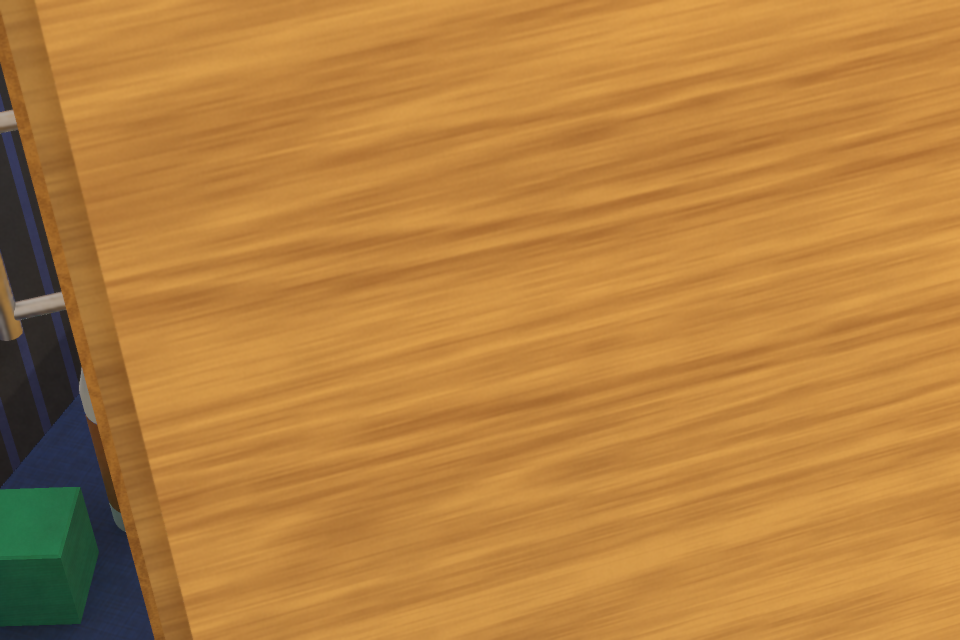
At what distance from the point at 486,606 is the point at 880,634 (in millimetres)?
117

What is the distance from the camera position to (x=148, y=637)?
0.953 meters

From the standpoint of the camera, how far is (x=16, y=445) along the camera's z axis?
1.218 metres

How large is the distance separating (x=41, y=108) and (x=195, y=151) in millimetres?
28

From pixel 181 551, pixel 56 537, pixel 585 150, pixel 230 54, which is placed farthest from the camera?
pixel 56 537

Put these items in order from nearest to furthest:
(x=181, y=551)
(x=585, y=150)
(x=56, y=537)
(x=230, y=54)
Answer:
(x=230, y=54)
(x=585, y=150)
(x=181, y=551)
(x=56, y=537)

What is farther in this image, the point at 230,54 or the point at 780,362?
the point at 780,362

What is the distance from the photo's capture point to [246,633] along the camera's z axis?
411 mm

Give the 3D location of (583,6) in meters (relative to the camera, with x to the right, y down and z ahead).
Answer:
(0.019, -0.058, 0.341)

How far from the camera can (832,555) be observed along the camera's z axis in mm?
457

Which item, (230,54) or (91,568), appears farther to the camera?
(91,568)

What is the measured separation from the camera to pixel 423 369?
381 millimetres

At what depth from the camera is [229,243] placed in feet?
1.143

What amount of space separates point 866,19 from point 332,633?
0.180 m

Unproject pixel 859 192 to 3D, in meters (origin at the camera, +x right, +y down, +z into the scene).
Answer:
(0.080, -0.027, 0.389)

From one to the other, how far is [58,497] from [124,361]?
0.632m

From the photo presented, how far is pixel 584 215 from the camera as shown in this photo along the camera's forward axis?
1.215ft

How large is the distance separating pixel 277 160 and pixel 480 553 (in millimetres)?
120

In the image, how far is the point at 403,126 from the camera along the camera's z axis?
1.131 ft

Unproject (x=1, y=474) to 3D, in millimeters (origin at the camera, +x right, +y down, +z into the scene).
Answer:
(-314, 101, 1208)

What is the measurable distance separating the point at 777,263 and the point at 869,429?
0.062m

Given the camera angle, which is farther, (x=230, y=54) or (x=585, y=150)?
(x=585, y=150)

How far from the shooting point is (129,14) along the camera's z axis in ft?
1.032
